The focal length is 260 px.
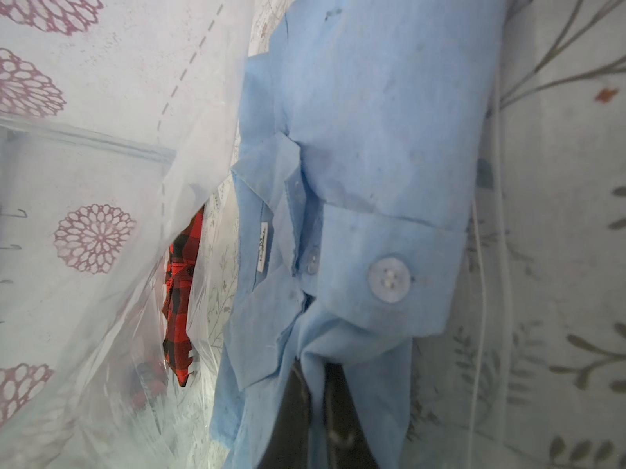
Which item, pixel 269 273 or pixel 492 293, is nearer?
pixel 492 293

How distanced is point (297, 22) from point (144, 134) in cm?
72.3

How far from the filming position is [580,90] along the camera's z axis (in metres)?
0.078

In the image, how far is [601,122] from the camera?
2.91 inches

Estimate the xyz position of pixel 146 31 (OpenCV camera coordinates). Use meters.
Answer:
(-0.303, -0.344, 0.474)

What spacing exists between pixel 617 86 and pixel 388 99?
63mm

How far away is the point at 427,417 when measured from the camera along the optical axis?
0.112 m

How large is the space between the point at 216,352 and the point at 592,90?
1.296 feet

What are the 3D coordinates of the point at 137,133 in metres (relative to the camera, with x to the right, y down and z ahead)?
(-0.476, -0.258, 0.714)

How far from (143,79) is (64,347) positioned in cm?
57.8

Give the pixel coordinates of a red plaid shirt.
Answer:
(181,293)

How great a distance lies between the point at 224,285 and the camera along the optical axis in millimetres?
344

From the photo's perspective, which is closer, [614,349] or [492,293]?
[614,349]

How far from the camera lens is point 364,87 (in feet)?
0.338

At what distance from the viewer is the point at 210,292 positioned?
396 millimetres

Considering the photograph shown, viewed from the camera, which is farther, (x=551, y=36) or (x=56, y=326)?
(x=56, y=326)

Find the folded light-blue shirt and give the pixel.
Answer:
[371, 134]

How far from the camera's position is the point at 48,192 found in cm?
63.8

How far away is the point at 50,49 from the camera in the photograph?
1.598 ft
